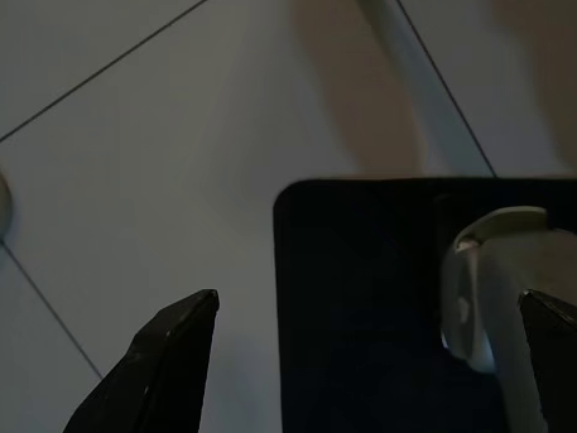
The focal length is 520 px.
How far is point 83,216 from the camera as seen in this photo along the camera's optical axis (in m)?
0.65

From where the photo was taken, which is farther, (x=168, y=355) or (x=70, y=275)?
(x=70, y=275)

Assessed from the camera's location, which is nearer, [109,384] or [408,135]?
[109,384]

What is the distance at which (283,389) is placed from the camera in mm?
658

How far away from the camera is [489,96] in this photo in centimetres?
61.1

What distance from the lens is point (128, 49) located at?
24.90 inches

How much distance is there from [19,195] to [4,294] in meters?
0.12

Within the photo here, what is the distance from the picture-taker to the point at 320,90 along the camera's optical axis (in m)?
0.62

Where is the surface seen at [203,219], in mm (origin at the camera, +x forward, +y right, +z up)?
(642, -103, -5)

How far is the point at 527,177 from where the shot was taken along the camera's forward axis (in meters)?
0.62

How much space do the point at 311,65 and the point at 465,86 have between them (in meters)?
0.19

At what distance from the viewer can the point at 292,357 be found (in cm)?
65.4

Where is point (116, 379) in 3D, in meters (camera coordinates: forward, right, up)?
(0.078, -0.026, -0.024)

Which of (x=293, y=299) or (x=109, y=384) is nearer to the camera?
(x=109, y=384)

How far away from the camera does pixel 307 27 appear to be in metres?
0.62

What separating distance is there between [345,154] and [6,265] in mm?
436

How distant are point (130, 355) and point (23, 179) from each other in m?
0.64

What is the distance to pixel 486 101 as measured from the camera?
612mm

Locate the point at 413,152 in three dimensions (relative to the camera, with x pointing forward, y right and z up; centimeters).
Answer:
(62.2, 15.1, 7.7)

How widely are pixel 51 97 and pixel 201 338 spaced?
0.62m

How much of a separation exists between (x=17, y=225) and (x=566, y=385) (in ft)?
2.25
